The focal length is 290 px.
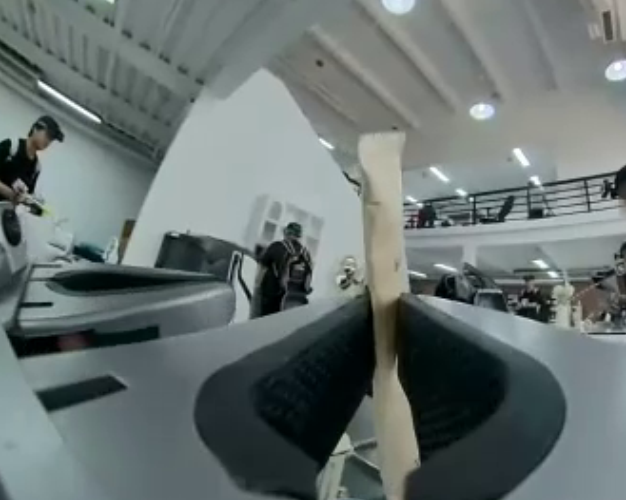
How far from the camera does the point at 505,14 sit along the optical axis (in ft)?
9.384

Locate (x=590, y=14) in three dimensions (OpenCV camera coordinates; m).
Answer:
(3.775, -3.051, 1.818)

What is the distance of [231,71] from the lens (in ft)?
6.703

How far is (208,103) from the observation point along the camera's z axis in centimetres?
262.5

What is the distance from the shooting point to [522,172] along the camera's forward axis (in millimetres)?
4981

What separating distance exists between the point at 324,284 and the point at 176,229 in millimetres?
2335

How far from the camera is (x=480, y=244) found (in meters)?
5.037

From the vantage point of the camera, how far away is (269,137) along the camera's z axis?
3.636m

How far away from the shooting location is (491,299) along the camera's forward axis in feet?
6.600

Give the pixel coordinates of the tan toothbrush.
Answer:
(383, 250)

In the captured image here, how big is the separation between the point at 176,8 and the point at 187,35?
289 millimetres

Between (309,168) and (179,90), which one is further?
(309,168)

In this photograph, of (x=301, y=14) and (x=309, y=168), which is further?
(x=309, y=168)

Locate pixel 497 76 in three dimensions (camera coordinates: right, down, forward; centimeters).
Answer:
(362.0, -331.9, 417.1)

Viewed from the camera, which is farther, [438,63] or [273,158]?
[438,63]

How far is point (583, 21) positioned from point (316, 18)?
15.691ft

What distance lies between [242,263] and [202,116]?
58.07 inches

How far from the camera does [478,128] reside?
17.744 ft
